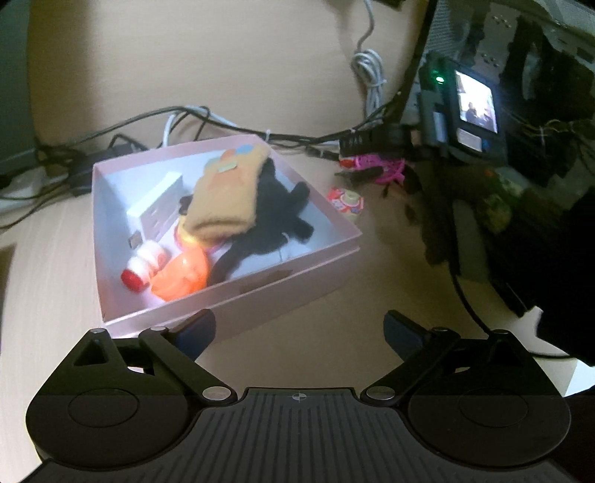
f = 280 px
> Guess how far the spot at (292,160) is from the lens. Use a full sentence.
The z-distance from the camera to the spot at (292,160) is 42.0 centimeters.
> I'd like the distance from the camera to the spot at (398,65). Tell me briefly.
The spot at (398,65) is at a depth of 40.6 centimeters.
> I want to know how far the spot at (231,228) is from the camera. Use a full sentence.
The z-distance from the camera to the spot at (231,228) is 20.8 centimeters.
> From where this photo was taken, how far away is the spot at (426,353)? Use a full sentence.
The distance between the camera and the spot at (426,353) comes out to 7.8 centimeters.
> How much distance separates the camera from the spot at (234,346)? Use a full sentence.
Seen from the camera, the spot at (234,346) lies at a depth of 20.0 centimeters.
